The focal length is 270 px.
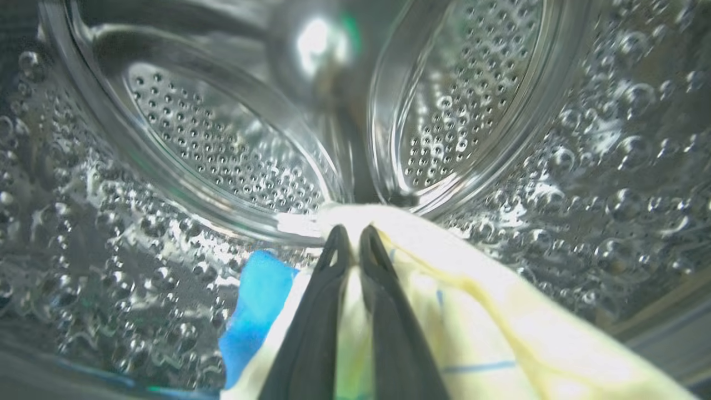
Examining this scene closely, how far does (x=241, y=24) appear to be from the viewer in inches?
9.63

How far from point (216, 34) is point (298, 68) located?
8.1 centimetres

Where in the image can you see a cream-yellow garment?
(500, 333)

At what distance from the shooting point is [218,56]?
0.268m

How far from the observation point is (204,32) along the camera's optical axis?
250mm

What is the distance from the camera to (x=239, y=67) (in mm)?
275

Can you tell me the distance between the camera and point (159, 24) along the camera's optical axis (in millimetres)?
243

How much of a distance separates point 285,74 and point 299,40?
0.121 ft

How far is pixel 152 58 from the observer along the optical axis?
265 mm

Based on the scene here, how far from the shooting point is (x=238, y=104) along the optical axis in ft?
0.997

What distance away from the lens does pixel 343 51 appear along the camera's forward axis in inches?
10.30

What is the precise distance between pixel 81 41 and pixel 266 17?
0.549 feet

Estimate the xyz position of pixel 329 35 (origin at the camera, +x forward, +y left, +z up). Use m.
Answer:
(0.252, 0.026, 0.148)

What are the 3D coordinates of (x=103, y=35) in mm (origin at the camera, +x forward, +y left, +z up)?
(235, 234, 145)
